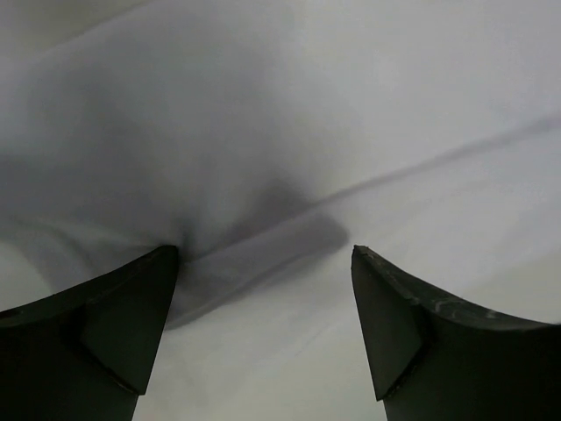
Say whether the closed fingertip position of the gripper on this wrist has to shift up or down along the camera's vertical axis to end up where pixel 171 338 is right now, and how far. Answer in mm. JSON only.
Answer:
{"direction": "down", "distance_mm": 50}

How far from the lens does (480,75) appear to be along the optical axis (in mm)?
134

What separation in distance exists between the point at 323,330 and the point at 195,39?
0.594ft

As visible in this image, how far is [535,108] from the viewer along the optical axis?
0.152 meters

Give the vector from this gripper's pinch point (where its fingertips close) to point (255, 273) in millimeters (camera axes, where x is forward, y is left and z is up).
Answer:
(20, 4, -12)

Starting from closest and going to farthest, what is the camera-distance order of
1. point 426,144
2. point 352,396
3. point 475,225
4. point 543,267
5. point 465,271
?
point 426,144 < point 475,225 < point 465,271 < point 543,267 < point 352,396

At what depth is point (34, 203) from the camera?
118mm

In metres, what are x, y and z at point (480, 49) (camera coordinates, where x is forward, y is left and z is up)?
(0.127, -0.077, 0.061)

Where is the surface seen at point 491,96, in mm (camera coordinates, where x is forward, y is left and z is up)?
(142, -90, 49)

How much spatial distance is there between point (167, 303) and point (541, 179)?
20.1 centimetres

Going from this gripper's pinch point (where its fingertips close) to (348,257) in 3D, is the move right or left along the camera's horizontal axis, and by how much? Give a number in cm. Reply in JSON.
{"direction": "right", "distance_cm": 4.5}

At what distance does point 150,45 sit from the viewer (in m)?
0.098

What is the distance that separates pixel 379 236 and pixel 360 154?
54mm

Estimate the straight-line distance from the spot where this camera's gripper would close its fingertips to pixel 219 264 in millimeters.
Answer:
23

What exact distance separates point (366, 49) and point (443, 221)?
0.108 m

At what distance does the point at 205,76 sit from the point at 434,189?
0.119m

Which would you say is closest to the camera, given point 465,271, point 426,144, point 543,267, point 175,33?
point 175,33

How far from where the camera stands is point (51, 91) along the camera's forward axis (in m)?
0.099

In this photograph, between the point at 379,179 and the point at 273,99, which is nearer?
the point at 273,99

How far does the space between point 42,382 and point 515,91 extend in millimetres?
186

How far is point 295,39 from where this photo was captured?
0.108 m

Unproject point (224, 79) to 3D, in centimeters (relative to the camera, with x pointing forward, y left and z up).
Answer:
(11.0, 1.6, 4.3)

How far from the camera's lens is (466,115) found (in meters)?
0.144

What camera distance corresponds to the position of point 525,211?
19.9 cm

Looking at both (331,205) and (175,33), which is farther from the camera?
(331,205)

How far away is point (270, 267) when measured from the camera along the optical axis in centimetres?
17.0

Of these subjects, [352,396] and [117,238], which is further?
[352,396]
